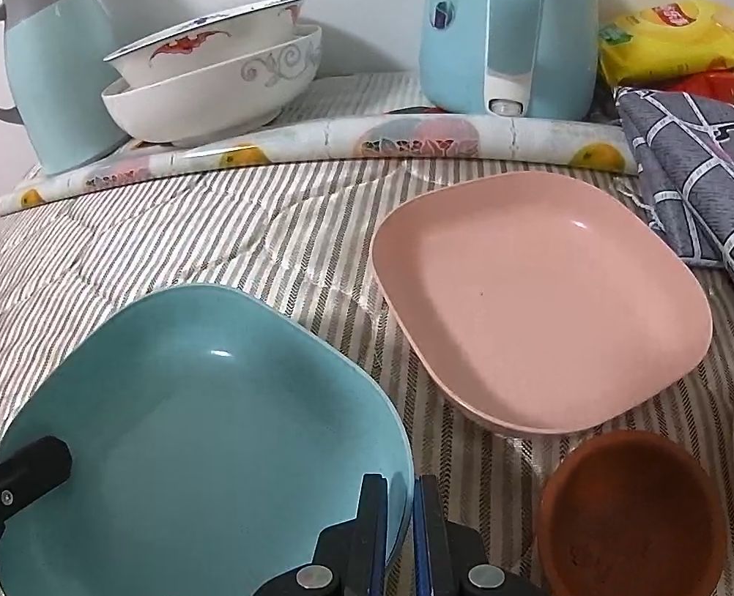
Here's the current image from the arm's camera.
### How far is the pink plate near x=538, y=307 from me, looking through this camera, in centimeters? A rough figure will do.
21

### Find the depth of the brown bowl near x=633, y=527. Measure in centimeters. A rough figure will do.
12

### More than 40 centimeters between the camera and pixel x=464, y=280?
No

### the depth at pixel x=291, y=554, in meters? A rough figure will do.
0.13

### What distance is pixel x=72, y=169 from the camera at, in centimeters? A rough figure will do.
38

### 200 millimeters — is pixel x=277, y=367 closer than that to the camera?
Yes

